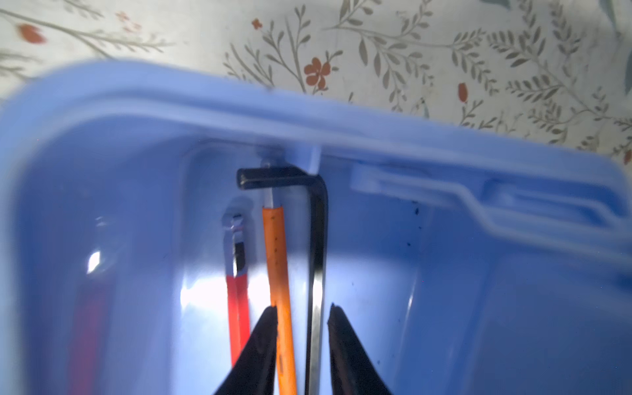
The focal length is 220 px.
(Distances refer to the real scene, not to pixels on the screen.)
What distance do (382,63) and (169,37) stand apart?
3.87 inches

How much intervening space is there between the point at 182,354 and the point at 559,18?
27.5cm

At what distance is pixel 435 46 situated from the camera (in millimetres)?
117

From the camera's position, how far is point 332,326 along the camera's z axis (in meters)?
0.085

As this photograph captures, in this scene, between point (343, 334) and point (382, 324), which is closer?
point (343, 334)

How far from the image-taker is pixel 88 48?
88 millimetres

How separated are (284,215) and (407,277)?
87 millimetres

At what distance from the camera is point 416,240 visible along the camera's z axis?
5.27 inches

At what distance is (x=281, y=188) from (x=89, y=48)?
0.094 metres

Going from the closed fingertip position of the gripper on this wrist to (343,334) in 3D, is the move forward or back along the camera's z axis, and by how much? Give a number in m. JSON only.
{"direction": "back", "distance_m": 0.020}

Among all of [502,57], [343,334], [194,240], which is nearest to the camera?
[343,334]

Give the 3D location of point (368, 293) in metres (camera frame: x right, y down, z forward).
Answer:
(0.039, 0.058, 0.135)

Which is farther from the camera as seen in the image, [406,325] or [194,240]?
[406,325]

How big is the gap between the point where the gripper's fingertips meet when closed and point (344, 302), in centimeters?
4.7

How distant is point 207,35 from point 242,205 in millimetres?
71

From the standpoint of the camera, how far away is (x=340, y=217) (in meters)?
0.122

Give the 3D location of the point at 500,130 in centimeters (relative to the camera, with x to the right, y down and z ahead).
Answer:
(12.0, -3.5, 13.5)

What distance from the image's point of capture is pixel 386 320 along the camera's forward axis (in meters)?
0.141

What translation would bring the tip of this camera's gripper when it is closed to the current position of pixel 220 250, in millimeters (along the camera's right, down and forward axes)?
(-41, -24, 15)

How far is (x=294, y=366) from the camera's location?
13.2 centimetres

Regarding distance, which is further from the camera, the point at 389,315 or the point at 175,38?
the point at 389,315

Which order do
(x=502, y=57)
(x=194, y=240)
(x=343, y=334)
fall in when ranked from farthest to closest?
(x=502, y=57) → (x=194, y=240) → (x=343, y=334)

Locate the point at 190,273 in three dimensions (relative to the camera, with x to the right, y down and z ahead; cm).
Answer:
(-5.6, 3.7, 10.9)

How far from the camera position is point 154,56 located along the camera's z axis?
0.305ft

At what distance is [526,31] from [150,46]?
7.73 inches

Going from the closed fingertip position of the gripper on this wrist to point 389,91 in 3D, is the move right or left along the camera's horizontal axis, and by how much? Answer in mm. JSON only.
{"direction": "right", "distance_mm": 46}

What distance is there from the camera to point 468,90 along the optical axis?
4.95 inches
